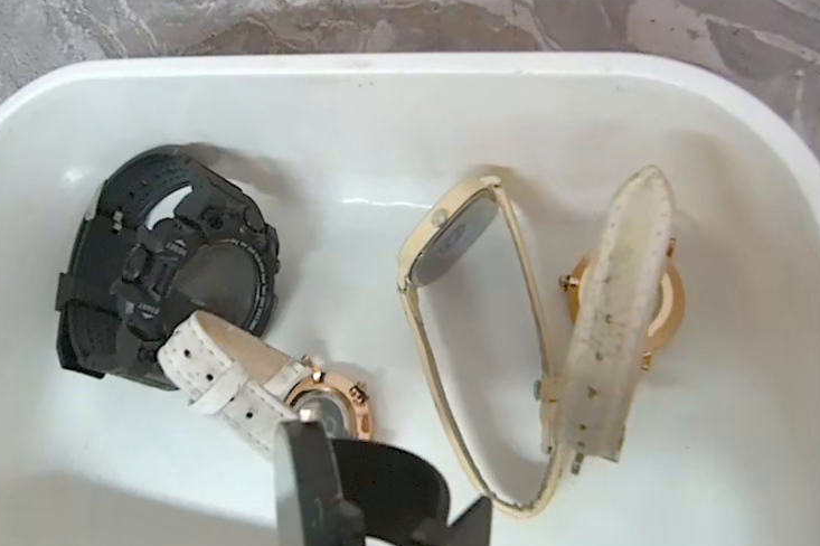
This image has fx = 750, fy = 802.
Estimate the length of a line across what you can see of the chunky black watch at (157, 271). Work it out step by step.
Physical size ≈ 6.9 cm
Opposite edges: (75, 239), (271, 317)
Size in the image = √((271 − 75)² + (317 − 239)²) = 211 px
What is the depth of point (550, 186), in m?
0.220
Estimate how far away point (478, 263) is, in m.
0.236
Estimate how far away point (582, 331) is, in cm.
15.7
